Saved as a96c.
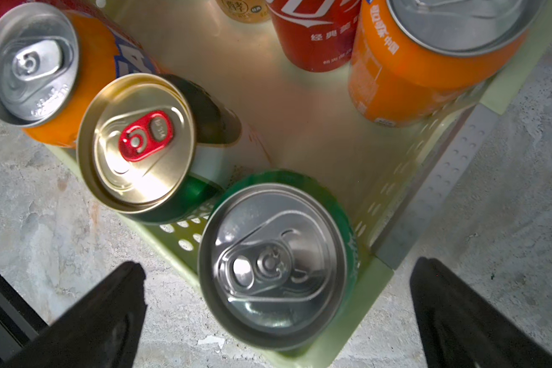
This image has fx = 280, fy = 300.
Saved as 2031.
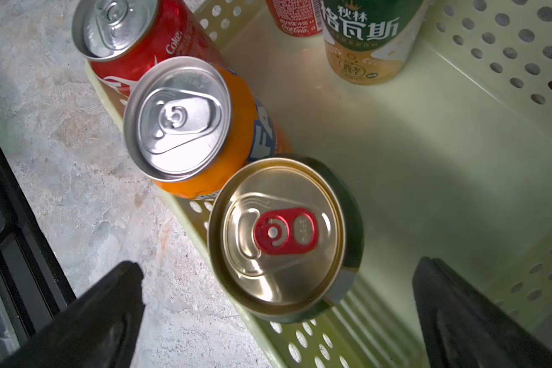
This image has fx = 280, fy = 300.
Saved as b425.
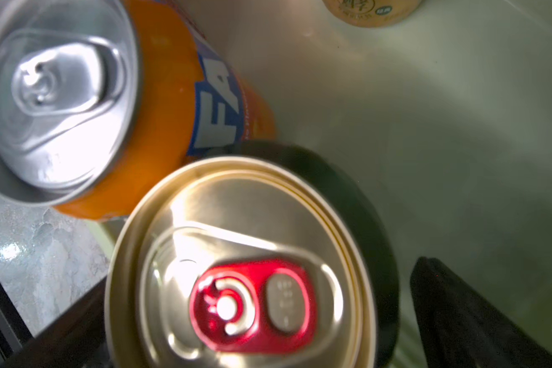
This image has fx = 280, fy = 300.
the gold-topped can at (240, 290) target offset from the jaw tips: left 0.5 in, up 1.4 in, back 0.7 in
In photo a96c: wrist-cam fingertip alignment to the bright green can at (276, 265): left 0.2 in, up 0.4 in
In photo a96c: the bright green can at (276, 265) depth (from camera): 4.0 in
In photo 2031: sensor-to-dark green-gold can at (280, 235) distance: 4.3 in
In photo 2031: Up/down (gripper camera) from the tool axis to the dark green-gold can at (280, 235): up
